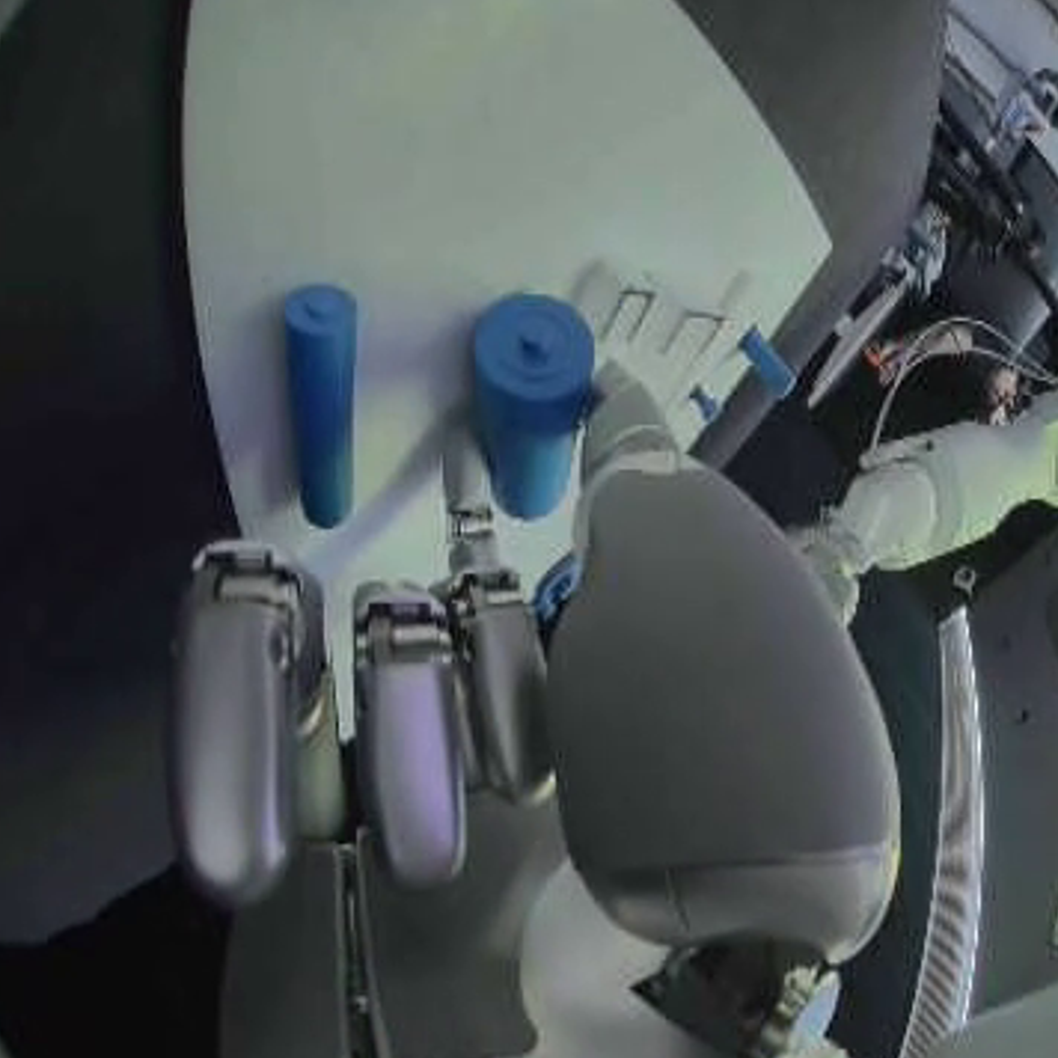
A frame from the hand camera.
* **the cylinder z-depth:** 10.0 cm.
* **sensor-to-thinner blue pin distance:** 6.7 cm.
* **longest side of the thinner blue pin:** 4.9 cm.
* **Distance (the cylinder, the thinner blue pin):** 5.2 cm.
